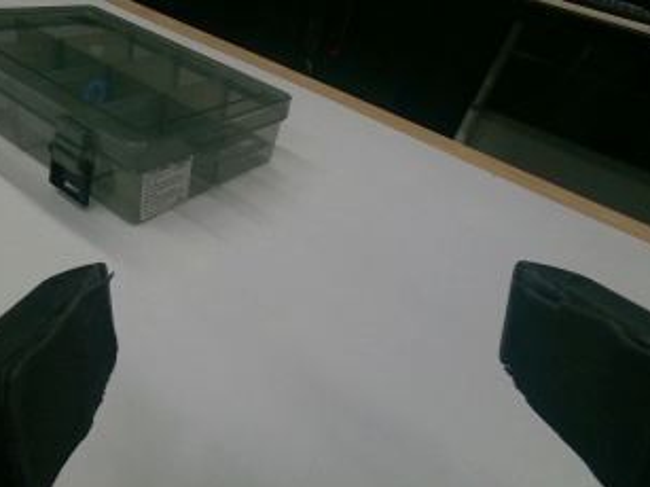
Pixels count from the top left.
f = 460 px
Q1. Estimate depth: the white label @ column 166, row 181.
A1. It's about 9.2in away.

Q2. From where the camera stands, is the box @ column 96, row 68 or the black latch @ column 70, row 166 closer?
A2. the black latch

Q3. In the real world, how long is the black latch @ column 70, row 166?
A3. around 1.6in

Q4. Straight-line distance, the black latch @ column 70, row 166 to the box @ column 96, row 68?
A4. Best guess: 3.5in.

